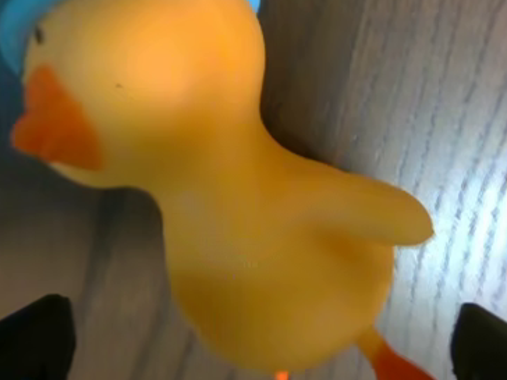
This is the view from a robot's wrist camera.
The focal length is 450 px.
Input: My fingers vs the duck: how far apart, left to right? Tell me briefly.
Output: My estimate is 2.1 cm to the left.
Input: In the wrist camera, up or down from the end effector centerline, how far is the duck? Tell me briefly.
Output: 6.1 cm up relative to the gripper axis.
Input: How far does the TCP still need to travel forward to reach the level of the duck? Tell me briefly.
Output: 0.6 cm forward.
